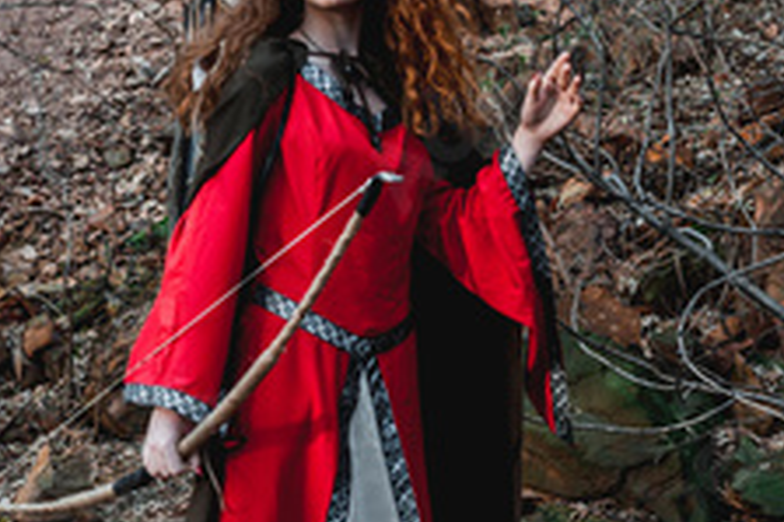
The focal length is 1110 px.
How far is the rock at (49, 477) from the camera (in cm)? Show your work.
Opposite edges: (13, 499), (89, 449)
Physical size ≈ 37.9 cm
Apparent size = sqrt((89 - 13)^2 + (499 - 449)^2) = 91 px
Depth = focal length * physical size / apparent size = 1110 * 37.9 / 91 = 462.3 cm
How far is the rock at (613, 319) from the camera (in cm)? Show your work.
Opposite edges: (577, 318), (640, 319)
Physical size ≈ 26.3 cm
Apparent size = sqrt((640 - 577)^2 + (319 - 318)^2) = 63 px
Depth = focal length * physical size / apparent size = 1110 * 26.3 / 63 = 463.4 cm
